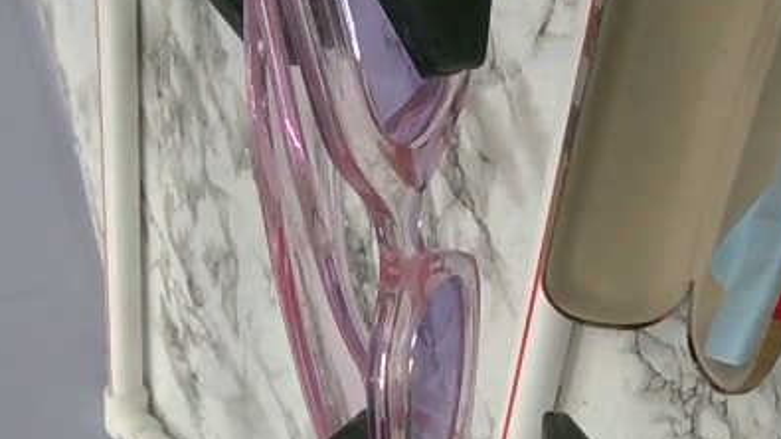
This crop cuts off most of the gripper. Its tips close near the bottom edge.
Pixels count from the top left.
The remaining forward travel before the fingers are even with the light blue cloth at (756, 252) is 4.4 inches.
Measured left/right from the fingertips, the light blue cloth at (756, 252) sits 3.8 inches right.
